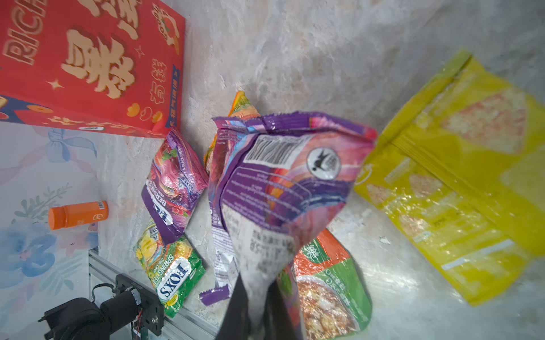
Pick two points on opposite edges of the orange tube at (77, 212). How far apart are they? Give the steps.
True span ≈ 5.1 cm
Edges: (76, 204), (80, 224)
Apparent span = √((80 − 76)² + (224 − 204)²) = 20 px
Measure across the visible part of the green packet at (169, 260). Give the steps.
True span ≈ 14.5 cm
Edges: (150, 220), (187, 295)
Apparent span = √((187 − 150)² + (295 − 220)²) = 84 px
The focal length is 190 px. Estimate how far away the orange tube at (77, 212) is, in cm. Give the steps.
Distance = focal length × true span ÷ apparent span = 190 × 5.1 ÷ 20 = 48.4 cm
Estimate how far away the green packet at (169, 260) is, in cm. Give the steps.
Distance = focal length × true span ÷ apparent span = 190 × 14.5 ÷ 84 = 32.8 cm
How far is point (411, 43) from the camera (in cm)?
18.1
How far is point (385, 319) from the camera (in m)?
0.194
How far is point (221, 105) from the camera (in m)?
0.308
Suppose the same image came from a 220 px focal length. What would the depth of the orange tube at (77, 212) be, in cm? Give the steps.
Distance = focal length × true span ÷ apparent span = 220 × 5.1 ÷ 20 = 56.1 cm
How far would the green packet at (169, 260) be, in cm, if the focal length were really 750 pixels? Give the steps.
Distance = focal length × true span ÷ apparent span = 750 × 14.5 ÷ 84 = 129.5 cm
